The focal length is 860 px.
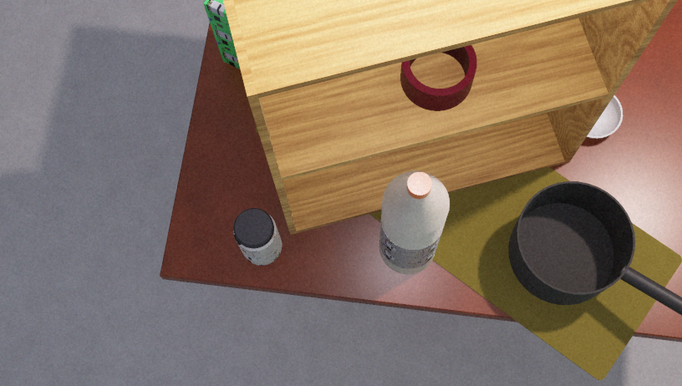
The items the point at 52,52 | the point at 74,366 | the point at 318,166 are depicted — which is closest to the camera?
the point at 318,166

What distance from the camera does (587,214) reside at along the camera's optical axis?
1343 mm

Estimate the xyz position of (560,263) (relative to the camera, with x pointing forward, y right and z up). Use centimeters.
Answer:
(132.0, 33.8, -10.9)

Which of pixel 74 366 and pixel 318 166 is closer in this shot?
pixel 318 166

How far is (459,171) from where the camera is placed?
1366 mm

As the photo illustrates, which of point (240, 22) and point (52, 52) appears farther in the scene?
point (52, 52)

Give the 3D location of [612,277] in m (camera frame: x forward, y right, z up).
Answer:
(1.283, 0.407, -0.127)

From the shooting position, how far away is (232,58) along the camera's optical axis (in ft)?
4.639

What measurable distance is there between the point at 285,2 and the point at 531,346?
1.290 meters

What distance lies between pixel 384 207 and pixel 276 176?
0.146 m

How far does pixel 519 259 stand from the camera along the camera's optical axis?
1.255 m

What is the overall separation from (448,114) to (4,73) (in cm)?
147.8

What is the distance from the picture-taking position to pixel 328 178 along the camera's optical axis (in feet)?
4.488

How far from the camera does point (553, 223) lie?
1.340 meters

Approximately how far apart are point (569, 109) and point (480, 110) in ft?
0.757

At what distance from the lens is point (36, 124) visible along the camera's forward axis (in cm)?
214.5

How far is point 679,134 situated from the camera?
138.7 cm
